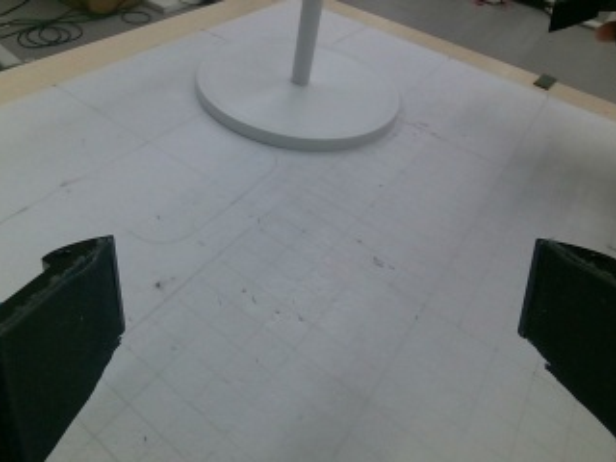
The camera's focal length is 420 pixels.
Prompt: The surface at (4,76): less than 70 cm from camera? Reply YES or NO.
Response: YES

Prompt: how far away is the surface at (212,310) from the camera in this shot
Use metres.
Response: About 0.25 m from the camera.

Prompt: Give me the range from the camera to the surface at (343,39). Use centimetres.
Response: It's about 55 cm away.

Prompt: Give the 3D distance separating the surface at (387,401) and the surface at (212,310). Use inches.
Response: Best guess: 4 in.

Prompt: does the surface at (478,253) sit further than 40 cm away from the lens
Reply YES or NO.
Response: NO

